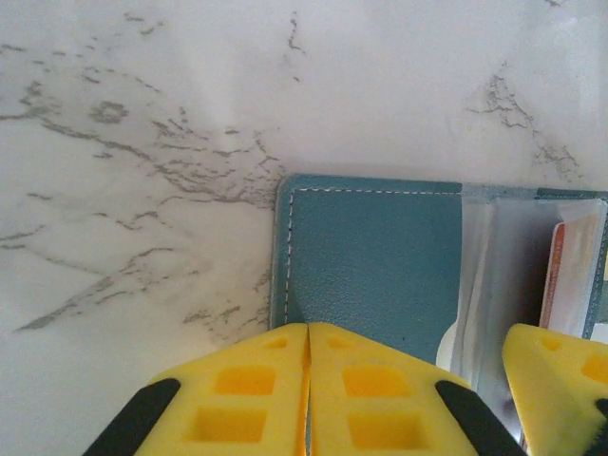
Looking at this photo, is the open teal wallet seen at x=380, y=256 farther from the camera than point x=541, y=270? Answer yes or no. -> no
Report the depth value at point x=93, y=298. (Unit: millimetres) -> 70 millimetres
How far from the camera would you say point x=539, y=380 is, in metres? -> 0.097 metres
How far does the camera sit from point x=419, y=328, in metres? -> 0.114 metres
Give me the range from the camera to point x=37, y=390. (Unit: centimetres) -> 6.8 centimetres
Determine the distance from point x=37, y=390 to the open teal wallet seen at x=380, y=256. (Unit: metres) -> 0.081 metres
